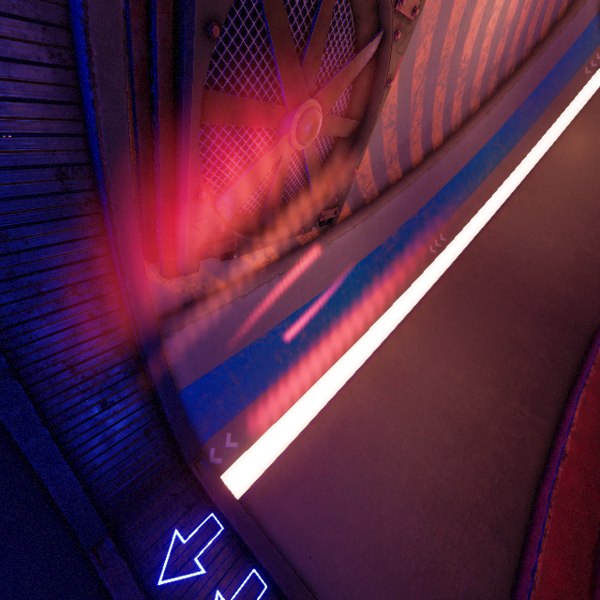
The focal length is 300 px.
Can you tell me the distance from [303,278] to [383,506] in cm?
693

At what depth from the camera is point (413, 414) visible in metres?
10.2

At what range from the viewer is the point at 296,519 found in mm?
7543

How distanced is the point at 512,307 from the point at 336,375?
895 cm

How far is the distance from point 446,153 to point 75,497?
17560 mm

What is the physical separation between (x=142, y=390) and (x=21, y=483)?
7.58 ft

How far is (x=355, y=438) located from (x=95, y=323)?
305 inches

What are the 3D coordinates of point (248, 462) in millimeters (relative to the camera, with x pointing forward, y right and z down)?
(8430, -1436, 4570)

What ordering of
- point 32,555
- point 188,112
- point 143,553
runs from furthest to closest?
point 143,553
point 32,555
point 188,112

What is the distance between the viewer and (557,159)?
17.4 metres

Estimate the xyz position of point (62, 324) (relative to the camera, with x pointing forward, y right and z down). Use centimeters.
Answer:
(487, -386, 40)

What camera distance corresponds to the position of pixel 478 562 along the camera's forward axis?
25.6ft

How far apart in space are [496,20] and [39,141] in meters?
16.6

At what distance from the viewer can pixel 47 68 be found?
322cm

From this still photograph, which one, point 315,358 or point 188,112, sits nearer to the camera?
point 188,112

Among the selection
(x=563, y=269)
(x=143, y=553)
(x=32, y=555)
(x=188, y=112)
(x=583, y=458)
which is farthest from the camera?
(x=563, y=269)

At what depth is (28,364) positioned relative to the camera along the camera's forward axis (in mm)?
4711

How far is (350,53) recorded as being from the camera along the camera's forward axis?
21.0 feet

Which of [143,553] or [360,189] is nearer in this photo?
[143,553]

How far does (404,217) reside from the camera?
44.4 ft

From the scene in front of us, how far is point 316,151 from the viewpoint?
6840 millimetres

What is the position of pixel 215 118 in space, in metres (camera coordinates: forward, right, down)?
(4.65, -1.32, -2.81)

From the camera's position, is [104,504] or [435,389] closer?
[104,504]
